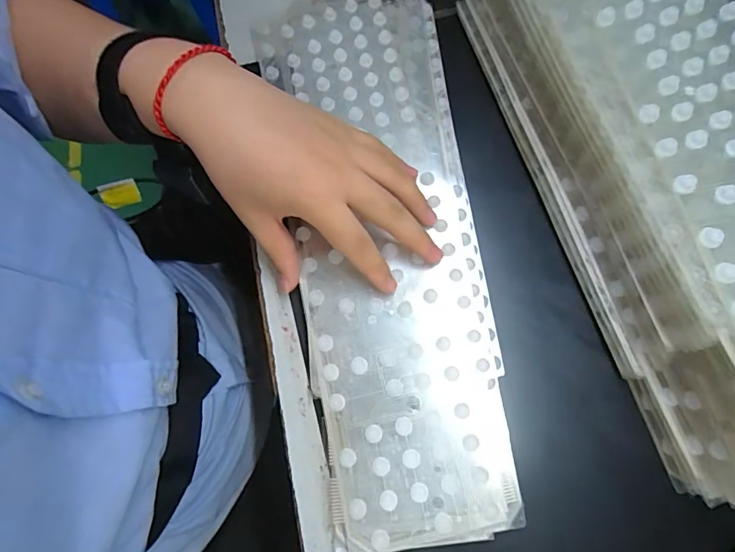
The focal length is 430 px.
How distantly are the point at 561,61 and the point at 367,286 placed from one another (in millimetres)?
194

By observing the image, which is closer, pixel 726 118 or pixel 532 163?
pixel 726 118

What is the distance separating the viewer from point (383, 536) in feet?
0.84

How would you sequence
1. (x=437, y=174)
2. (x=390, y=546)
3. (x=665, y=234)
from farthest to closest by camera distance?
1. (x=437, y=174)
2. (x=390, y=546)
3. (x=665, y=234)

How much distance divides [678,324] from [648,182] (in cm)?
8.0

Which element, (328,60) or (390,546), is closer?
(390,546)

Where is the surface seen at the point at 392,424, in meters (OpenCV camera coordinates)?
(0.017, 0.093, 0.272)

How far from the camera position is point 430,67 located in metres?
0.34

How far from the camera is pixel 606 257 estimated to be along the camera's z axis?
0.28 meters

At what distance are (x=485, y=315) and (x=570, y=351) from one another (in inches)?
2.45

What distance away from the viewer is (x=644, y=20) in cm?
25.6

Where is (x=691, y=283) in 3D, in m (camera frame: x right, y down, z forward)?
(0.167, 0.004, 0.212)

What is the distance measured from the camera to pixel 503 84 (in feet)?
1.09

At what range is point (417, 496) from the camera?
261 mm

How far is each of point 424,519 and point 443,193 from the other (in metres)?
0.21

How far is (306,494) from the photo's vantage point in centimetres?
27.7

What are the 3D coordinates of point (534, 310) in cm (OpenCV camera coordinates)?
(11.9, 2.4, 30.1)

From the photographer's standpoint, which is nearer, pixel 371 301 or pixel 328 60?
pixel 371 301

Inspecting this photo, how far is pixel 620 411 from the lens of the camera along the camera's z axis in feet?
0.91

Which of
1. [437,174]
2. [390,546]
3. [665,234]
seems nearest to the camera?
[665,234]

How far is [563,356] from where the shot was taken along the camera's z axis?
0.945 ft

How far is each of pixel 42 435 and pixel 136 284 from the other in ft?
0.37

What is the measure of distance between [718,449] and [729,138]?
7.04 inches
